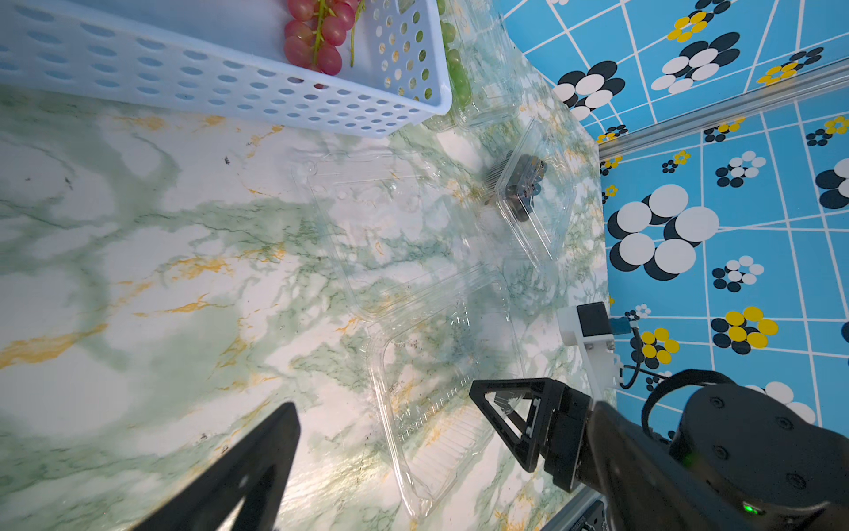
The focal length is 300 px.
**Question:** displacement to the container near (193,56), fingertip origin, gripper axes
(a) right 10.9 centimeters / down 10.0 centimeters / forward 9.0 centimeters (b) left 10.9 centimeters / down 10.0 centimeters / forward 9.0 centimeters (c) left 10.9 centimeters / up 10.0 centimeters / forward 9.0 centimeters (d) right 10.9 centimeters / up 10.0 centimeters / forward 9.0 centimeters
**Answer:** c

